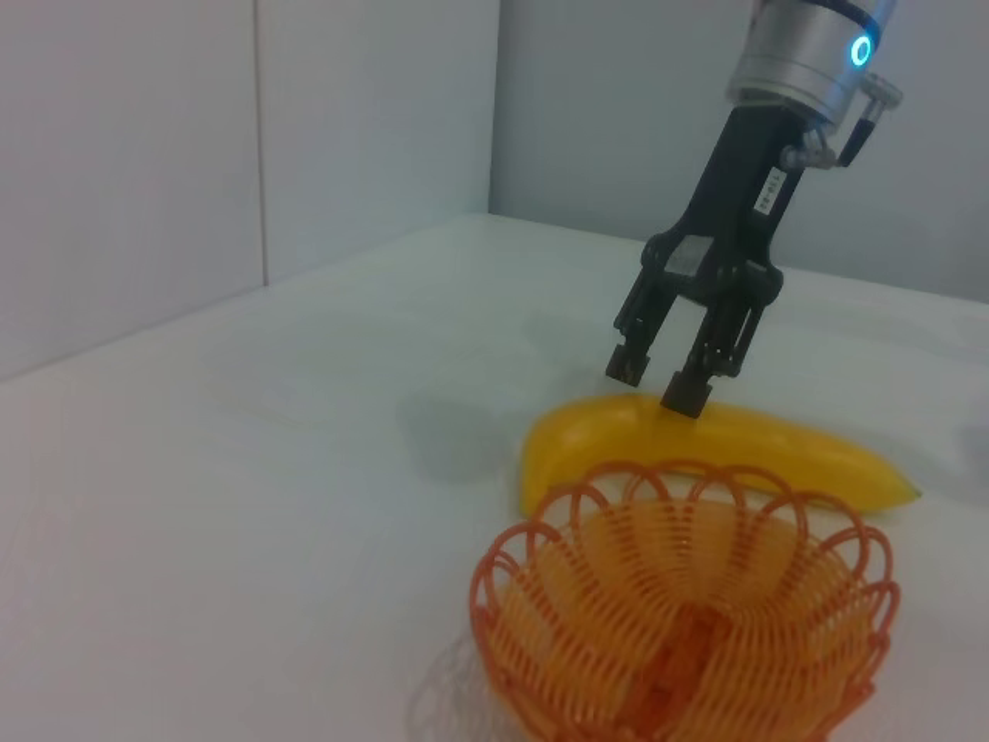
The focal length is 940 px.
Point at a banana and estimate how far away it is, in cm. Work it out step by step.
Location: (773, 449)
Edge pixels: (519, 453), (875, 453)
Span in pixels = 875 - 519 = 356 px
Actual span ≈ 17.6 cm
Depth = focal length * actual span / span in pixels = 940 * 17.6 / 356 = 46.5 cm
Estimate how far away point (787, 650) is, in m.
0.34
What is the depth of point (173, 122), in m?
0.61
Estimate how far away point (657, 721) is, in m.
0.31
